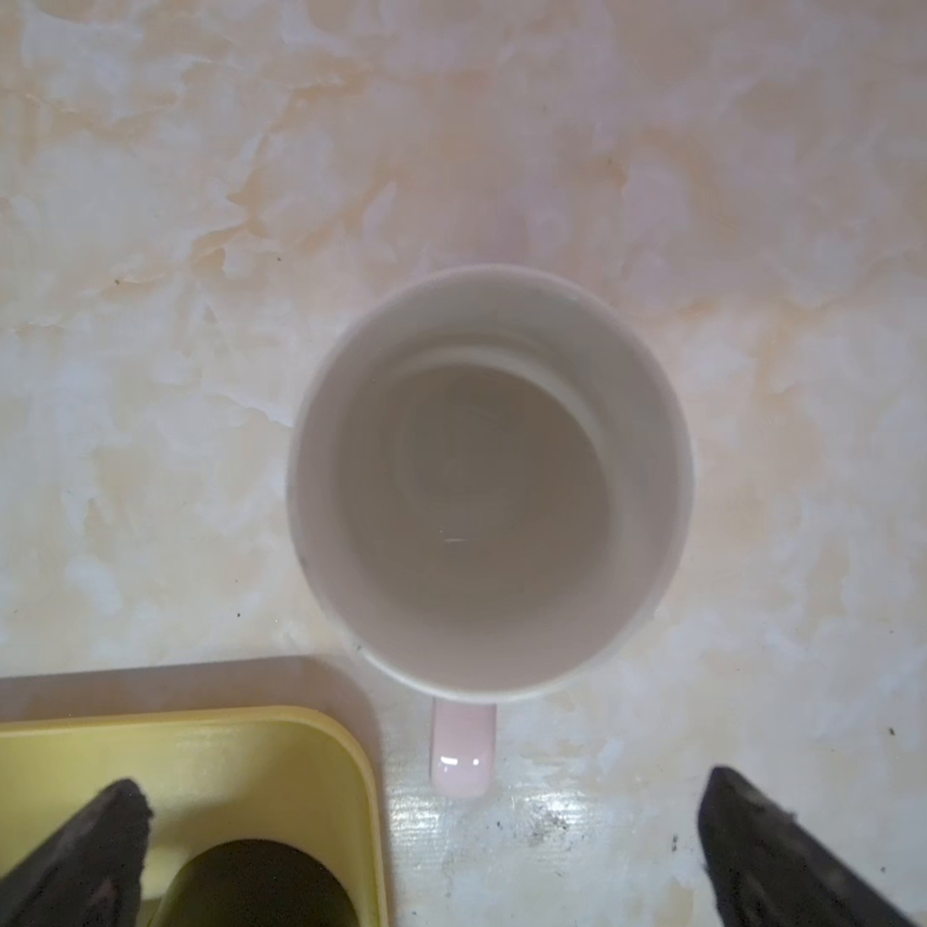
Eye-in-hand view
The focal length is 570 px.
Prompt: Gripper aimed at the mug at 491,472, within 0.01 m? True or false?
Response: False.

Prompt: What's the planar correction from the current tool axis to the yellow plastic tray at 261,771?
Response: Left 0.064 m, down 0.102 m.

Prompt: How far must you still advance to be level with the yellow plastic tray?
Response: 0.087 m.

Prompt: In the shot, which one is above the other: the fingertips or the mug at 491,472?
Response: The mug at 491,472.

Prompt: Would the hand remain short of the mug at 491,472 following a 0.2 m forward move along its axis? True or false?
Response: False.

